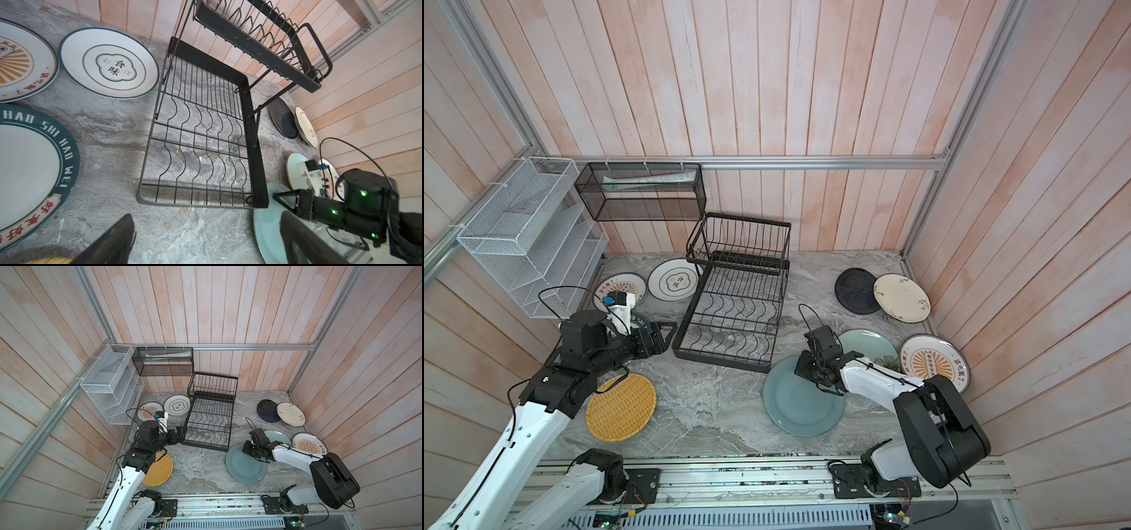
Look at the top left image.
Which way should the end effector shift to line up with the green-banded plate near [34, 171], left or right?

left

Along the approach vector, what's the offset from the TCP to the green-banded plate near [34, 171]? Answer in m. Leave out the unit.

0.126

